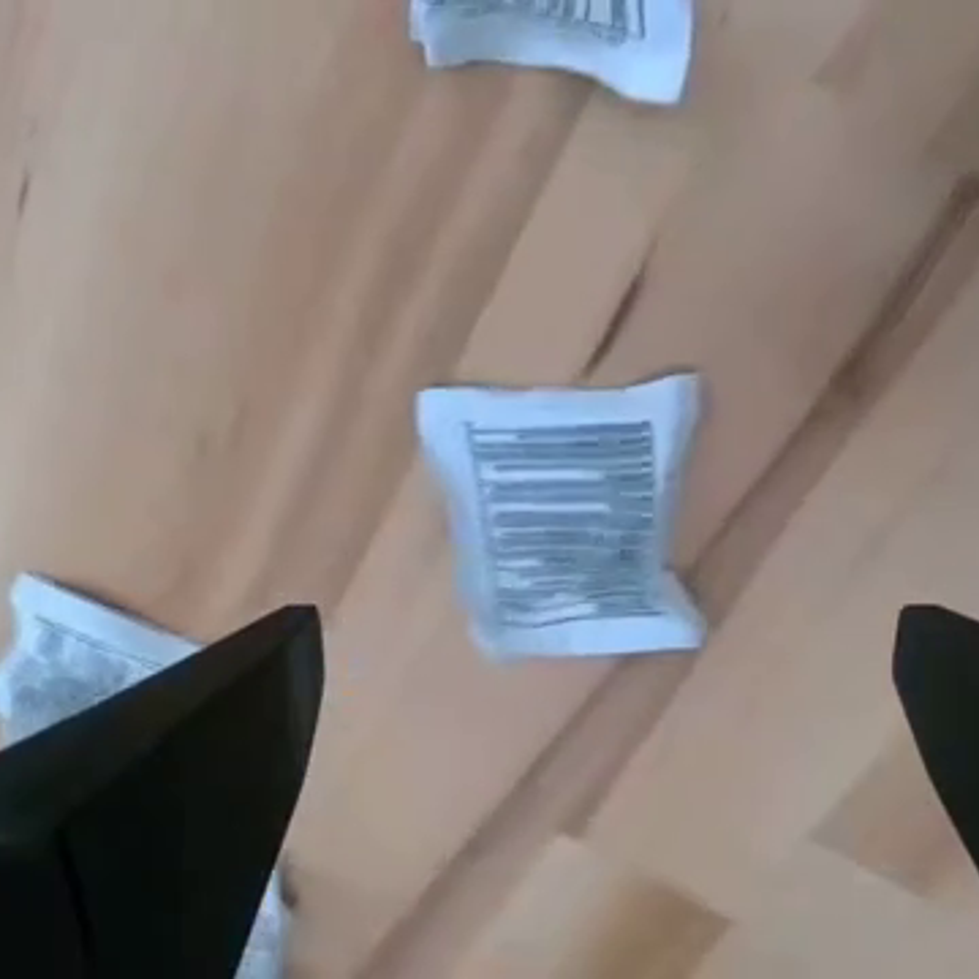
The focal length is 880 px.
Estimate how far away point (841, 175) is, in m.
0.14
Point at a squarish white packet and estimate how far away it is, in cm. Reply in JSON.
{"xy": [615, 42], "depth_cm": 13.8}
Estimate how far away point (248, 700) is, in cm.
8.4
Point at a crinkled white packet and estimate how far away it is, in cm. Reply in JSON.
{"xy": [553, 460], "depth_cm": 16.2}
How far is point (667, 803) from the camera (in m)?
0.19
